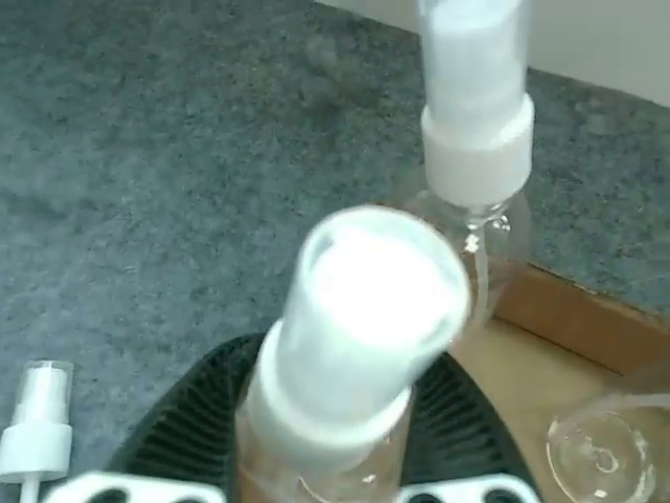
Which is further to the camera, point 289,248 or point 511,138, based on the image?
point 289,248

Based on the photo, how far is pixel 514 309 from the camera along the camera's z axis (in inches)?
7.41

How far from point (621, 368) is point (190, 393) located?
0.164 meters

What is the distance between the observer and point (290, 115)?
25.6 centimetres

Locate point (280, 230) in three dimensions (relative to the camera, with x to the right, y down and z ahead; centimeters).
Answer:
(-3.2, -1.0, 22.3)

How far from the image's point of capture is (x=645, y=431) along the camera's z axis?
0.582ft

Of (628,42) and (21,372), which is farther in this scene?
(628,42)

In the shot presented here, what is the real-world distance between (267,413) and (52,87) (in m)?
0.261

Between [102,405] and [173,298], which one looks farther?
[173,298]

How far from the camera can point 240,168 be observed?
0.240 metres

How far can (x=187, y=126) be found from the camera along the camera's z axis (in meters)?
0.253

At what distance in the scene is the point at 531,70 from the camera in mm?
268

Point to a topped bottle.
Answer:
(361, 304)

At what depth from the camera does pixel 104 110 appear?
25.9cm

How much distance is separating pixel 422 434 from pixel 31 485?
15.0 cm

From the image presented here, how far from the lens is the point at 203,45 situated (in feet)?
0.924

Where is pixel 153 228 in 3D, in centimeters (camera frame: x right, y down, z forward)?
(-9.1, -1.1, 22.4)
